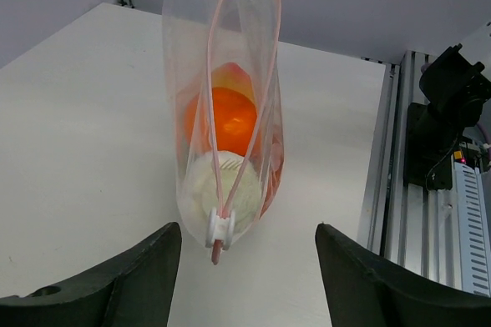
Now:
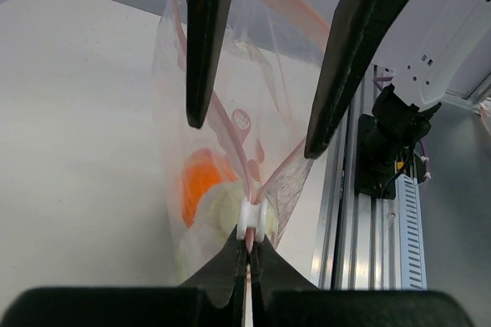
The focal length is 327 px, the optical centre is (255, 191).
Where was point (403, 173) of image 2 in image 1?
[462, 162]
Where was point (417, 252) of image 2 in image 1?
[482, 247]
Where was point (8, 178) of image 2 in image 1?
[58, 170]
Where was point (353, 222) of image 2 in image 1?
[402, 213]
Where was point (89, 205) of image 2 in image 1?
[127, 195]
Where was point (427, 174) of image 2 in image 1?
out of view
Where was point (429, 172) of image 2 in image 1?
out of view
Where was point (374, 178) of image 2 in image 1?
[426, 167]
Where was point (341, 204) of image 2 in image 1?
[389, 195]
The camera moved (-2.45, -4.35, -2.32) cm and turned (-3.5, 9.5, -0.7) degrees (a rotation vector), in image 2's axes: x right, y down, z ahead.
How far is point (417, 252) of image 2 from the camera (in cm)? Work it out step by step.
In image 1: (482, 247)
Lens distortion: small
Corrected for the turn = (482, 247) rotated by (3.5, -9.5, 0.7) degrees = (407, 225)
Shift in y = 225 - 252 = -27 px
Pixels from centre = 225 - 191 = 34 px
Depth = (focal length · move down - pixels from centre · move ahead) / shift = (327 · (-4.35) - 34 · (-2.32)) / (-27) = (-1422.45 - (-78.88)) / (-27) = -1343.57 / (-27) = 49.8 cm
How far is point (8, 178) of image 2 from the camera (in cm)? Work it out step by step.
In image 1: (58, 170)
Lens distortion: small
Corrected for the turn = (58, 170) rotated by (3.5, -9.5, 0.7) degrees = (-26, 143)
Shift in y = 143 - 178 = -35 px
Pixels from centre = 143 - 191 = -48 px
Depth = (focal length · move down - pixels from centre · move ahead) / shift = (327 · (-4.35) - (-48) · (-2.32)) / (-35) = (-1422.45 - 111.36) / (-35) = -1533.81 / (-35) = 43.8 cm
